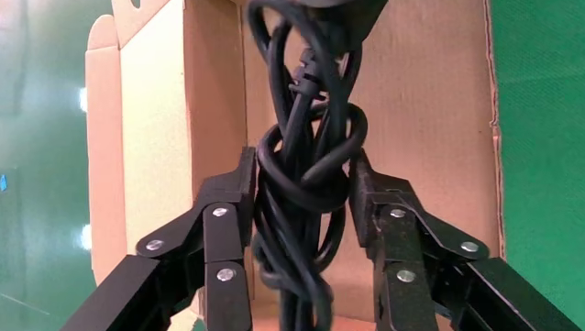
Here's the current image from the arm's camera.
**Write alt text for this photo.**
A black two-fingered gripper holds a bundled black cable above an open cardboard box.

**Quick one: depth of the box floor at pixel column 430, row 116 in centimeters?**
~24.6 centimetres

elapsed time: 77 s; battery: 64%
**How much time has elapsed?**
77 seconds

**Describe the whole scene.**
A black gripper with two jointed fingers grips a coiled and knotted black cable. Beneath it is an open brown cardboard box with a flap folded out on the left. The surface around the box is green and shiny in places.

**What distance is pixel column 195, row 275 from the camera at in centimeters?**
~11.3 centimetres

**Work out how far pixel column 485, row 204 is from the box floor at pixel column 430, row 116. I need it in centimeters.**
~6.0 centimetres

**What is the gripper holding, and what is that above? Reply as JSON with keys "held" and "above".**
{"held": "black cable", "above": "open cardboard box"}

**Measure pixel column 195, row 275 to pixel column 390, row 72, straight line. I need it in centimeters.**
~19.2 centimetres

